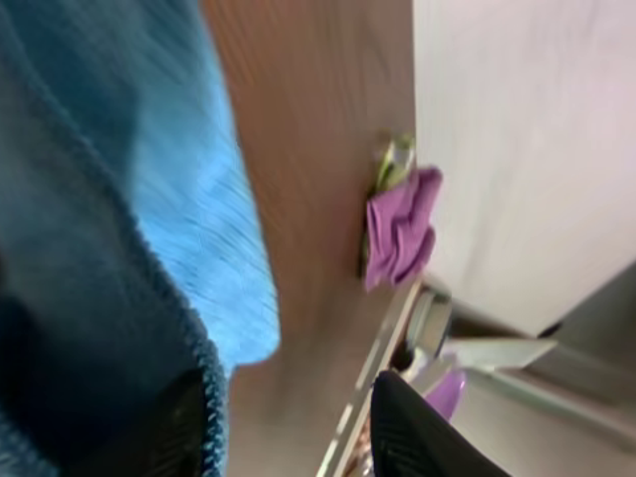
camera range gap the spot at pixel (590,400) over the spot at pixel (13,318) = 193.7cm
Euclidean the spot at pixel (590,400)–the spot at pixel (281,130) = 235.3cm
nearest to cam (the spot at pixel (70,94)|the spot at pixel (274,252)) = The spot at pixel (70,94)
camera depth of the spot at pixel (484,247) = 97.0cm
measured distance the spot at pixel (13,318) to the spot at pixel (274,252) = 20.8cm
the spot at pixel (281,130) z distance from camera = 27.6cm
